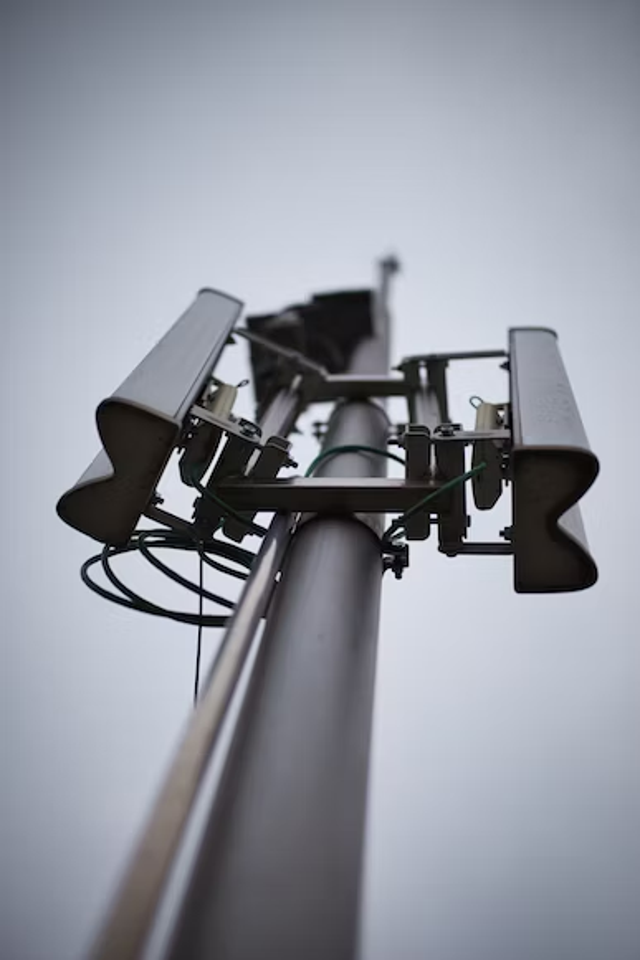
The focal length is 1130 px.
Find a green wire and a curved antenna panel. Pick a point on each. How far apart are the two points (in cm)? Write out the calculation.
Green wire: pixel (349, 450), depth ≈ 247.2 cm
Curved antenna panel: pixel (546, 470), depth ≈ 202.1 cm
Difference in the image plane ≈ 34.4 cm
Depth difference = 247.2 - 202.1 = 45.1 cm
Straight-line distance = √(difference in the image plane² + depth difference²) = √(34.4² + 45.1²) = 56.7 cm
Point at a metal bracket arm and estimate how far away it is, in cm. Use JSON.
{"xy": [328, 494], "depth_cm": 217.0}
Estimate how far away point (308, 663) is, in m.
1.820
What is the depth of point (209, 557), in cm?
237.9
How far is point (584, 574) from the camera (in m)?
2.185
